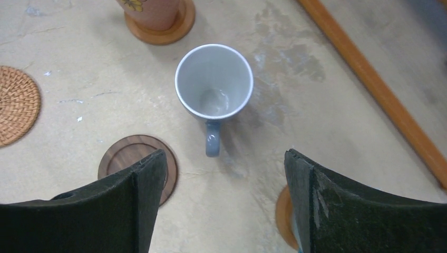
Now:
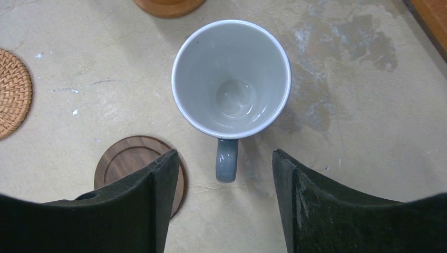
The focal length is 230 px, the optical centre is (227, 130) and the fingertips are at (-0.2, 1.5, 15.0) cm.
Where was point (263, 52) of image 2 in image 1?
[235, 66]
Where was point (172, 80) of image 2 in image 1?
[174, 86]
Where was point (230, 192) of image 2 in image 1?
[213, 176]
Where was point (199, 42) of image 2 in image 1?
[193, 58]
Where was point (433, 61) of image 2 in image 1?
[347, 75]
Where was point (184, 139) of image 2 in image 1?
[174, 136]
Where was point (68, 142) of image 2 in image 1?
[73, 144]
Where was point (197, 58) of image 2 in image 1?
[190, 69]
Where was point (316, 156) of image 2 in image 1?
[276, 144]
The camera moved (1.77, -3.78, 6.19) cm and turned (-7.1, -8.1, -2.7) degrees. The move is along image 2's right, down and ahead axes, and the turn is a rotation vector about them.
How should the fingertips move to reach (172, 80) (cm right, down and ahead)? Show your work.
Match in image 1: (174, 86)
Lens distortion: small
With the camera's turn undone = (174, 86) rotated by (7.1, 8.1, 2.7) degrees = (209, 55)
Disparity in x = 209 - 172 = 37 px
Pixels from centre = 209 - 227 = -18 px
Depth = (focal length × move right - pixels from centre × move ahead) / disparity = (230 × 1.77 - (-18) × 6.19) / 37 = (407.1 - (-111.42)) / 37 = 518.52 / 37 = 14.0 cm
Right of the camera = (x - centre x) × depth / focal length = (172 - 227) × 14.0 / 230 = -3.3 cm
Down from the camera = (y - centre y) × depth / focal length = (80 - 130) × 14.0 / 230 = -3.0 cm
From the fingertips = (right, down, depth) - fingertips = (-3.3, -3.0, 14.0) - (-0.2, 1.5, 15.0) = (-3.1, -4.5, -1.0) cm
Between the fingers? no
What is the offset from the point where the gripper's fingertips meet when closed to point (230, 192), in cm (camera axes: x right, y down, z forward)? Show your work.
Match in image 1: (213, 176)
Lens distortion: small
With the camera's turn undone = (213, 176) rotated by (7.1, 8.1, 2.7) degrees = (244, 147)
Disparity in y = 147 - 192 = -45 px
Pixels from centre = 147 - 130 = 17 px
Depth = (focal length × move down - pixels from centre × move ahead) / disparity = (230 × (-3.78) - 17 × 6.19) / (-45) = (-869.4 - 105.23) / (-45) = -974.63 / (-45) = 21.7 cm
Right of the camera = (x - centre x) × depth / focal length = (230 - 227) × 21.7 / 230 = 0.3 cm
Down from the camera = (y - centre y) × depth / focal length = (192 - 130) × 21.7 / 230 = 5.8 cm
From the fingertips = (right, down, depth) - fingertips = (0.3, 5.8, 21.7) - (-0.2, 1.5, 15.0) = (0.5, 4.3, 6.7) cm
Between the fingers? no
